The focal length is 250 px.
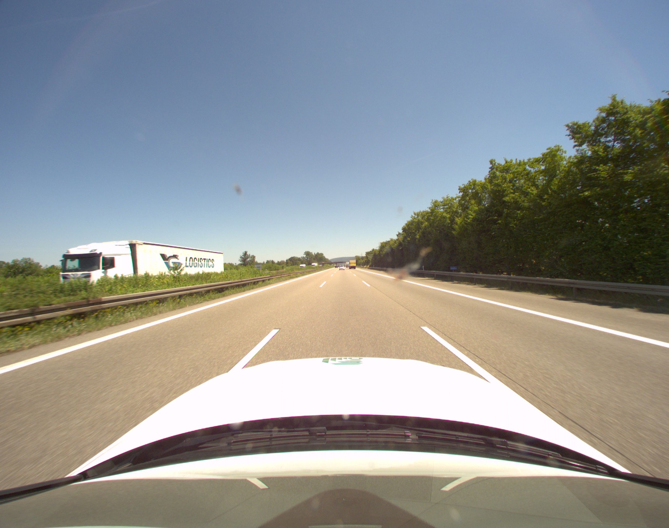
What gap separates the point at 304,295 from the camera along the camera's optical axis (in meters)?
12.9

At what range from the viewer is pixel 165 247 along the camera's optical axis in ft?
71.1

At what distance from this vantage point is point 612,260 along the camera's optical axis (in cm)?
1143

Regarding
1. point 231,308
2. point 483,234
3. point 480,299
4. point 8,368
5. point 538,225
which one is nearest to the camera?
point 8,368

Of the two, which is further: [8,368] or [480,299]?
[480,299]

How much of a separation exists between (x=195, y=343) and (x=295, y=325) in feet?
7.08

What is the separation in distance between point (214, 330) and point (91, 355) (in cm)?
211

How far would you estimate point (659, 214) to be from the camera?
9.81m

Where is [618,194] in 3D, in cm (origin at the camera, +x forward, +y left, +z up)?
(1130, -1258, 302)

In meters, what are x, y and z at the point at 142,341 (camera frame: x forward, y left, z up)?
(5.25, 4.12, -1.63)

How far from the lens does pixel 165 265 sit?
2140 cm

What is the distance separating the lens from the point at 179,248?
2340 cm

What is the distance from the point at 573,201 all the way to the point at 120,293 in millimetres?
20742

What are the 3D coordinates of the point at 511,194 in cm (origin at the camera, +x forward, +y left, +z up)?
(1862, -1282, 499)

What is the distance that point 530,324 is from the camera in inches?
236

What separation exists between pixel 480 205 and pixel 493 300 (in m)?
16.4

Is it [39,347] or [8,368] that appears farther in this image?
[39,347]

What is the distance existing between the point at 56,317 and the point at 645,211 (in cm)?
1992

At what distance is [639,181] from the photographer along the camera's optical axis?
989 centimetres

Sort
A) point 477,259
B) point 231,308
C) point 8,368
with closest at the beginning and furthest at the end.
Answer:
point 8,368 → point 231,308 → point 477,259

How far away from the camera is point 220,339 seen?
5322 mm

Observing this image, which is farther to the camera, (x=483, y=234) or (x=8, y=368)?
(x=483, y=234)

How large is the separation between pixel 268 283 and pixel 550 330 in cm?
1874
